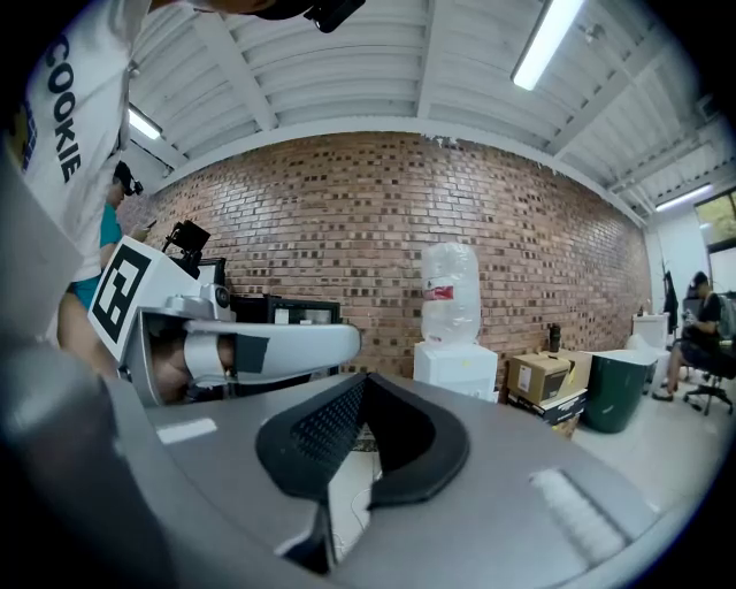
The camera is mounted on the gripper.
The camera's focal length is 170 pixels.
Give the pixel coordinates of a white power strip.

I can't tell, because I don't see any white power strip.

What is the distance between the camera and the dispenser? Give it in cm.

Roughly 58.5 centimeters.

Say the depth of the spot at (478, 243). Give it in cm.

Roughly 104.4 centimeters.

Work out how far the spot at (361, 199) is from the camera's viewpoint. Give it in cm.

Roughly 109.9 centimeters.

